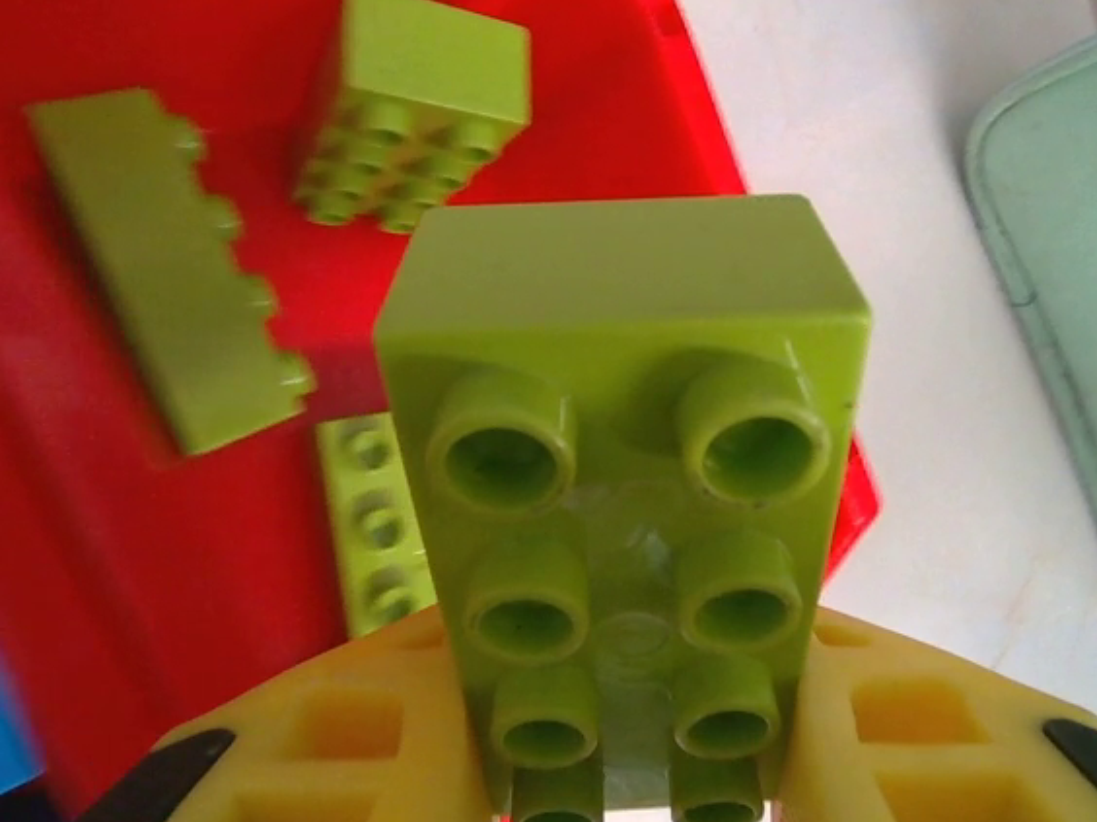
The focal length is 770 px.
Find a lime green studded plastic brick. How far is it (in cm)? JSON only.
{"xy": [625, 379], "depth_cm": 4.9}
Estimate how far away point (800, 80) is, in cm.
27.5
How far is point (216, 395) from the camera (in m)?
0.132
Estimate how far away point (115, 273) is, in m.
0.126
